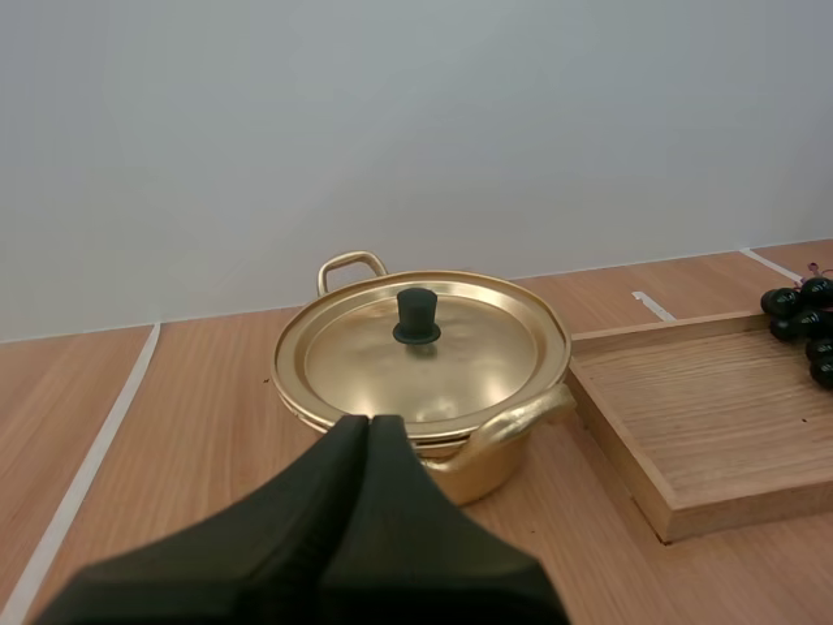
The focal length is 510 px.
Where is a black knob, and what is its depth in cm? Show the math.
Location: (417, 315)
Edge pixels: (417, 287), (417, 345)
Apparent size = 345 - 287 = 58 px
Actual size: about 3.3 cm
Depth = focal length * actual size / apparent size = 510 * 3.3 / 58 = 29.0 cm
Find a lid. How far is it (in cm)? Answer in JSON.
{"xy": [422, 358], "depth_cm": 27.4}
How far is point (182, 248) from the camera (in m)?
0.45
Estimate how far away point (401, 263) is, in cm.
49.4
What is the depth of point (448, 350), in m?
0.28
